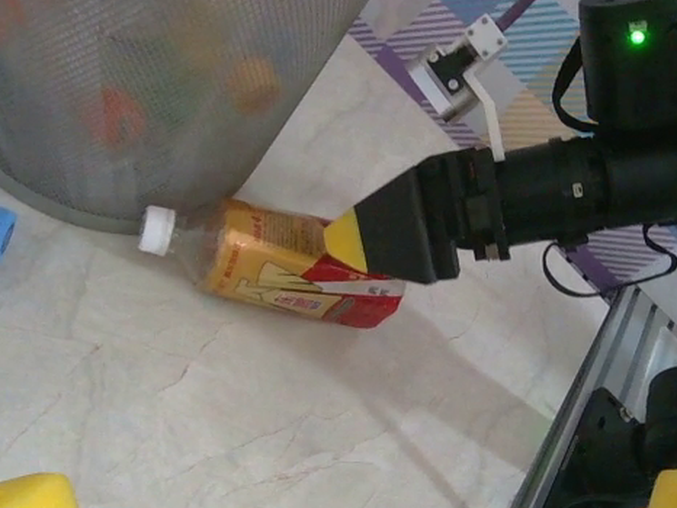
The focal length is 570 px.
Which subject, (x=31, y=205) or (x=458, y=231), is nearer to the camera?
(x=458, y=231)

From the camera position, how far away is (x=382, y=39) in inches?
30.27

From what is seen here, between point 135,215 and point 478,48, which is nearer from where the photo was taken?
point 478,48

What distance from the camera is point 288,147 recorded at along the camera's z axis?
1.750 ft

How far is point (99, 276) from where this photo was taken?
14.67 inches

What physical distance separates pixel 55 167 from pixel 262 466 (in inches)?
8.62

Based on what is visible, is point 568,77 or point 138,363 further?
point 138,363

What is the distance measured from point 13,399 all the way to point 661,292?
0.695 meters

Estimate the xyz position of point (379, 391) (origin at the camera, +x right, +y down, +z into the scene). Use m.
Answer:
(0.032, 0.104, 0.426)

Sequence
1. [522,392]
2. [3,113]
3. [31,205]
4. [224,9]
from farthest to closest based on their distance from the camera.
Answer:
[522,392]
[31,205]
[3,113]
[224,9]

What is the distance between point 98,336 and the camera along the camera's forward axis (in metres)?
0.350

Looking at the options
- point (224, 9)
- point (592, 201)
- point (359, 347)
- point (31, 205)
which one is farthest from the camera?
point (359, 347)

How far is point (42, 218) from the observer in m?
0.377

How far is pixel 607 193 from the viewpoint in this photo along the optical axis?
0.969ft

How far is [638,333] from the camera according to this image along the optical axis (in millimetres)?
648

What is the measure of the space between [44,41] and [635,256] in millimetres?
663

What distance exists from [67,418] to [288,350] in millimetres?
150

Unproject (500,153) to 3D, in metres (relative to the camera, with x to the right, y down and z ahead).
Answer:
(0.090, -0.056, 0.317)

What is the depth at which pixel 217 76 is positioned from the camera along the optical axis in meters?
0.303

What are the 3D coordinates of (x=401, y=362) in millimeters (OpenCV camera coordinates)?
(51, 87, 453)

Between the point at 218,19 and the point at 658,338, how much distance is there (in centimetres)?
62.2

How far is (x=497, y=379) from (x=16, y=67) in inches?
16.35

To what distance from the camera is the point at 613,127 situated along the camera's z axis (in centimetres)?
28.5
